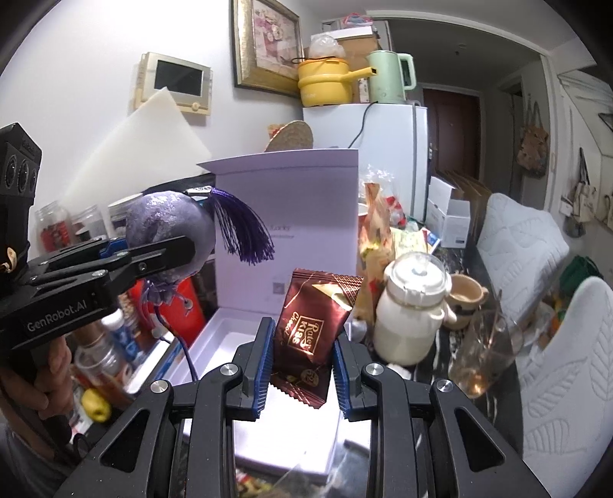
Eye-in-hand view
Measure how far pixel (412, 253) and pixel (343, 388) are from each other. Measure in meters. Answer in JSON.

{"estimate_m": 0.260}

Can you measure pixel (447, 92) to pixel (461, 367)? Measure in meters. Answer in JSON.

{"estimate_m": 3.860}

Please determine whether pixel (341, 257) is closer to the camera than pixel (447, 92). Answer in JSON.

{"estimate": true}

